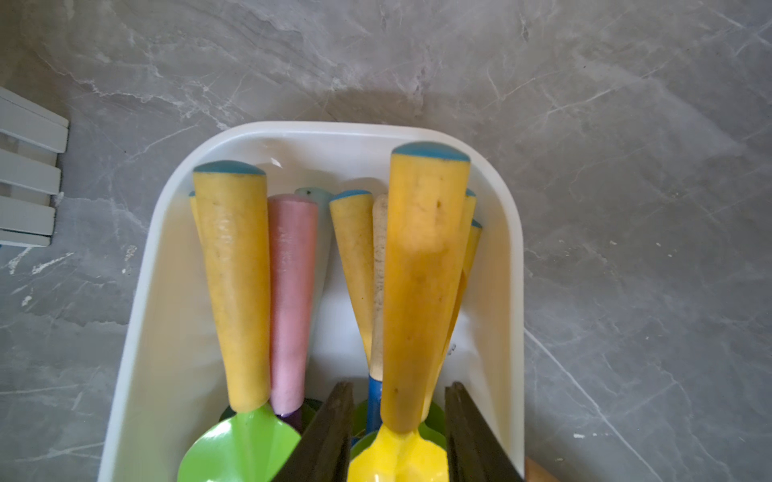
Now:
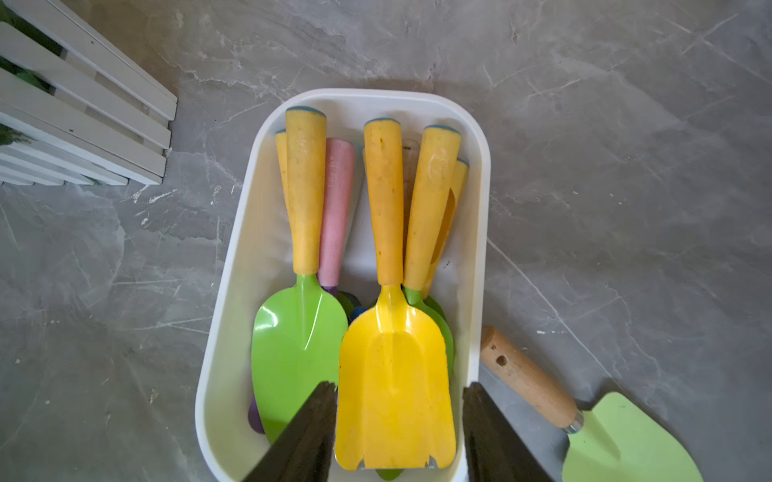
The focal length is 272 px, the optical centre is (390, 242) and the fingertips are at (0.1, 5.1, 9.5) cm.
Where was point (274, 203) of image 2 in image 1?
[197, 285]
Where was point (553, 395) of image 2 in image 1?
out of view
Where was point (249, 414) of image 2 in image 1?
out of view
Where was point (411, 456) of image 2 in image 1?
out of view
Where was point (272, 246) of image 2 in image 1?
[201, 350]
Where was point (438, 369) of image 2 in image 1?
out of view
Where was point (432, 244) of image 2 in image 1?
[436, 353]
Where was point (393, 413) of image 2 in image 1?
out of view
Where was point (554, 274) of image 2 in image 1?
[592, 355]
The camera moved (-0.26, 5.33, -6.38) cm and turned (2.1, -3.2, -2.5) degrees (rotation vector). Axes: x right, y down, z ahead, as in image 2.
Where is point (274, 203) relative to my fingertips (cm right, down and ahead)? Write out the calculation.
Same point in image 1: (197, 285)
Lens distortion: small
Corrected for the turn = (197, 285) rotated by (-2.1, 3.2, 2.5) degrees = (216, 286)
Disparity in y = 286 - 203 = 83 px
Pixels from centre = 286 - 242 = 44 px
Depth = (focal length · move down - pixels from centre · move ahead) / disparity = (272 · 5.33 - 44 · (-6.38)) / 83 = (1449.76 - (-280.72)) / 83 = 1730.48 / 83 = 20.8 cm
Right of the camera ≈ -8.9 cm
Down from the camera ≈ -2.8 cm
From the fingertips = (right, down, depth) - fingertips = (-8.9, -2.8, 20.8) - (0.1, 5.1, 9.5) = (-9.0, -7.9, 11.3) cm
Between the fingers? no
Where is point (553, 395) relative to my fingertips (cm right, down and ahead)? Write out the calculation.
Same point in image 1: out of view, so can't triangulate
Depth by eye ≈ 18.6 cm
Right of the camera ≈ 11.2 cm
Down from the camera ≈ 9.8 cm
From the fingertips = (right, down, depth) - fingertips = (11.2, 9.8, 18.6) - (0.1, 5.1, 9.5) = (11.1, 4.7, 9.1) cm
Between the fingers? no
